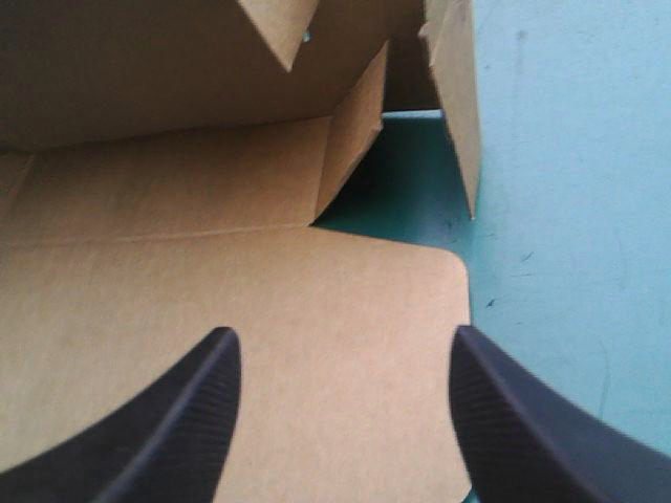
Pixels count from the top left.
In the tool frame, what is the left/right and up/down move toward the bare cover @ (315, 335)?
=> Left: 1.2 cm; down: 7.7 cm
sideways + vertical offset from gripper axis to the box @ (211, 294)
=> Left: 7.5 cm; down: 7.3 cm
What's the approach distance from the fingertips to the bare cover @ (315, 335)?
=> 13.2 cm
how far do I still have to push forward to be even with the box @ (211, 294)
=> 16.9 cm
